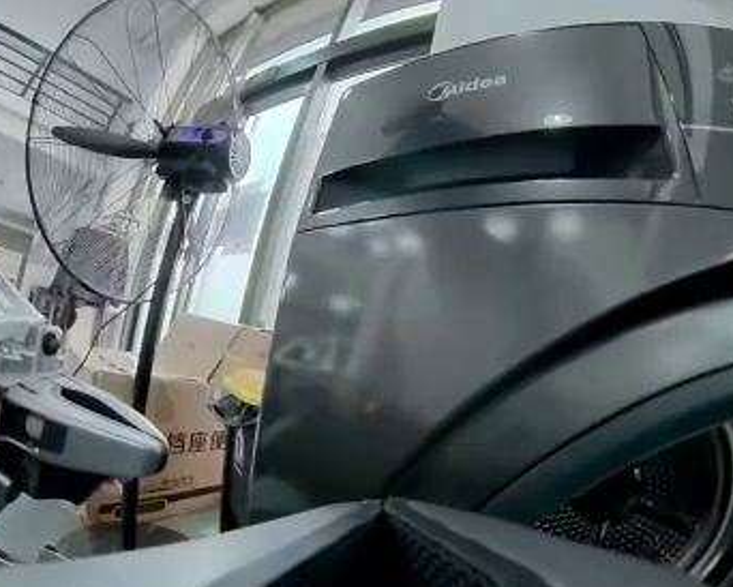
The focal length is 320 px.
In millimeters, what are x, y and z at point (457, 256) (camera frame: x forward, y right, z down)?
(140, 40, -17)

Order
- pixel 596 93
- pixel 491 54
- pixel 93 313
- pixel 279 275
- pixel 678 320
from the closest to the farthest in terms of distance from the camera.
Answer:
pixel 678 320
pixel 596 93
pixel 491 54
pixel 279 275
pixel 93 313

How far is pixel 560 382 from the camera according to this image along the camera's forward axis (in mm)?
112

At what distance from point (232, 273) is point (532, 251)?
201.2 cm

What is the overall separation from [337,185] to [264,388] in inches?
5.01

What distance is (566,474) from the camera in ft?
0.34

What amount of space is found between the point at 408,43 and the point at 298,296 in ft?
7.08

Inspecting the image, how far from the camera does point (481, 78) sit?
16.1 cm

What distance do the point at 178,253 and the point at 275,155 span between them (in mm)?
1556

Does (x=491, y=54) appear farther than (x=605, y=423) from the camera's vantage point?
Yes

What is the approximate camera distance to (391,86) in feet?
0.63

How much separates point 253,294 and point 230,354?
69.8cm

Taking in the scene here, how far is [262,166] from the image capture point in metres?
2.09

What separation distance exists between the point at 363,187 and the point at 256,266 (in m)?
1.69

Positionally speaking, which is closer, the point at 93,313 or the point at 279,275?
the point at 279,275

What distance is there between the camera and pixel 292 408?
6.38 inches

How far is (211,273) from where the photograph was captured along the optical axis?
2.05 metres

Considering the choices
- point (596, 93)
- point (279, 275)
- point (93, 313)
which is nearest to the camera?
point (596, 93)

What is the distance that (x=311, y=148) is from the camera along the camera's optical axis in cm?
192.4

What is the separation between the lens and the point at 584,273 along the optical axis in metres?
0.12

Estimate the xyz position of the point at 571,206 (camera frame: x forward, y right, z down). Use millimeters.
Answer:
(123, 85, -39)

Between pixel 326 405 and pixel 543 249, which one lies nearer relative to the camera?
pixel 543 249

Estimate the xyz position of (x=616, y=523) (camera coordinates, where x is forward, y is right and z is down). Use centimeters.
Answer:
(36.7, 41.5, 36.8)
